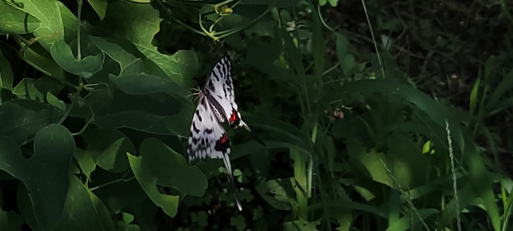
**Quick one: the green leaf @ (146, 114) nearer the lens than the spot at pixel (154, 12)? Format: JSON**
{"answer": true}

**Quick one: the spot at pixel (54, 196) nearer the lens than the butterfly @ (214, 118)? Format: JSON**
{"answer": true}

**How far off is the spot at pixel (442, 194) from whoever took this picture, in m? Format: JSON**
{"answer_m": 0.523}

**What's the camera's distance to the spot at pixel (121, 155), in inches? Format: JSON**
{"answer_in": 16.3}

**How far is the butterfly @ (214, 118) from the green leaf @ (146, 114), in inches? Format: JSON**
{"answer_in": 1.4}

